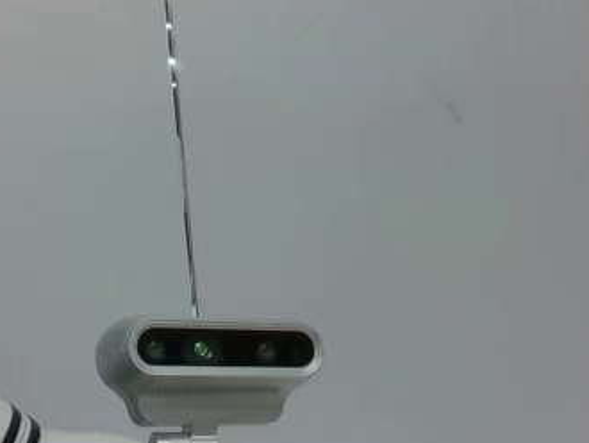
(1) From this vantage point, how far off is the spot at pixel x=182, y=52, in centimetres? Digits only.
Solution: 85.7
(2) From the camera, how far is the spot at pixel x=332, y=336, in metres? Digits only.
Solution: 0.880
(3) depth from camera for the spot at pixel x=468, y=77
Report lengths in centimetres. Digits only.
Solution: 90.9
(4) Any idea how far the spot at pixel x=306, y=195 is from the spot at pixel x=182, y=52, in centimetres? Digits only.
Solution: 15.1
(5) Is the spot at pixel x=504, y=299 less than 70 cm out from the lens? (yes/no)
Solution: no
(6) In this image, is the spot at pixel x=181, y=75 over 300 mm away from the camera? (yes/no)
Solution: yes
